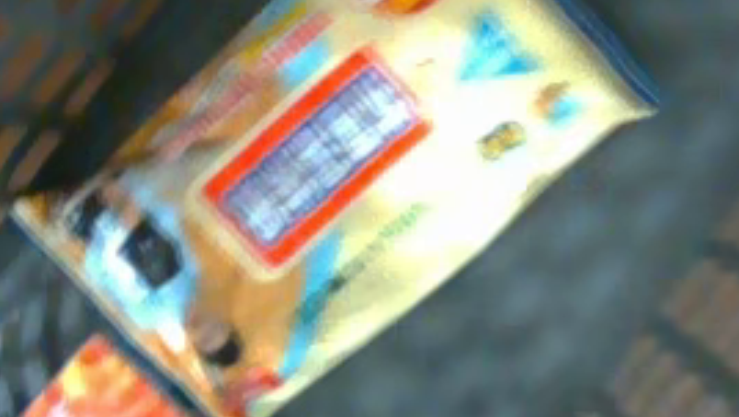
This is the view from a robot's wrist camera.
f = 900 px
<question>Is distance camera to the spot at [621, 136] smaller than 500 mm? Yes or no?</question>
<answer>yes</answer>
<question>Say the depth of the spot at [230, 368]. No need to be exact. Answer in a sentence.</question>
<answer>Relative to the camera, the spot at [230, 368] sits at a depth of 341 mm.</answer>
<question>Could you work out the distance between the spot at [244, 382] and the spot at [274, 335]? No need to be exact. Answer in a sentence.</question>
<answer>In the real scene, the spot at [244, 382] and the spot at [274, 335] are separated by 21 mm, point to point.</answer>
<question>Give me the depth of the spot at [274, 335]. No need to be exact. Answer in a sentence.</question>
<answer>The spot at [274, 335] is at a depth of 343 mm.</answer>
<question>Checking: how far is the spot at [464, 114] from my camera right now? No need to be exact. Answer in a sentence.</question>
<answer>The camera sees the spot at [464, 114] at a depth of 330 mm.</answer>
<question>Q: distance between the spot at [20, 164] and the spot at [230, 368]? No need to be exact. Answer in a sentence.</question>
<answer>Between the spot at [20, 164] and the spot at [230, 368], the distance is 112 mm.</answer>
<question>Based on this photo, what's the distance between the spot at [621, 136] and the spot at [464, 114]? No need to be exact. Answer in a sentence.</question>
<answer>The 3D distance between the spot at [621, 136] and the spot at [464, 114] comes to 70 mm.</answer>
